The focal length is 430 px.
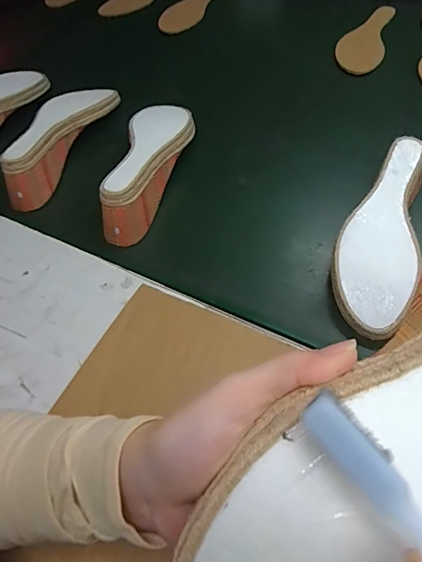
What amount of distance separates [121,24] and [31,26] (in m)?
0.342

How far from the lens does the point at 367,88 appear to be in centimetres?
61.9

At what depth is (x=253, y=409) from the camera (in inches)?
7.20

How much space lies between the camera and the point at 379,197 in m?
0.455

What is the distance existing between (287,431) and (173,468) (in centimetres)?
5.1

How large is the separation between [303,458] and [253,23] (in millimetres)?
888

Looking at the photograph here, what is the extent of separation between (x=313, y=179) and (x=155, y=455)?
1.488 feet

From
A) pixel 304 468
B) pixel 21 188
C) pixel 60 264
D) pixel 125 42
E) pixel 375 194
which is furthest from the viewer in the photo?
pixel 125 42

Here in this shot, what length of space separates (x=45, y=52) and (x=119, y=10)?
192 mm

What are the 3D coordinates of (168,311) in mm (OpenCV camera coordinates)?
(-42, 28, 446)

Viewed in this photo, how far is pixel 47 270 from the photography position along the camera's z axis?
1.647ft

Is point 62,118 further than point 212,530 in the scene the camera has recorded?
Yes

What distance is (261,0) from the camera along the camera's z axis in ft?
2.812

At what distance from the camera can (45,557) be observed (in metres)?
0.346

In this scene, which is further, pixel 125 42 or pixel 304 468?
pixel 125 42

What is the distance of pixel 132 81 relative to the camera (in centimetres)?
81.3

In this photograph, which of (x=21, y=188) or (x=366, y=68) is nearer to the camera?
(x=21, y=188)

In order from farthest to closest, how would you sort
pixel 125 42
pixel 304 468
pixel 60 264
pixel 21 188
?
pixel 125 42 → pixel 21 188 → pixel 60 264 → pixel 304 468

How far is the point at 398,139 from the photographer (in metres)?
0.484

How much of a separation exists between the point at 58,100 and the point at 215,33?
36.3 centimetres

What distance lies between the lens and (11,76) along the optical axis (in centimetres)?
73.7

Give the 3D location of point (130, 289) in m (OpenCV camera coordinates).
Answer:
(-0.085, 0.007, 0.473)

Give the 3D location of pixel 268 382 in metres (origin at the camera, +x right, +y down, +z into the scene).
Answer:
(0.024, 0.042, 0.185)
